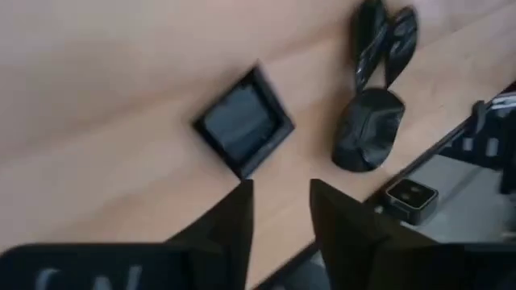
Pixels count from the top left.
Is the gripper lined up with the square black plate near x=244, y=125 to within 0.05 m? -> yes
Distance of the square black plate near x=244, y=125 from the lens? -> 0.191 m
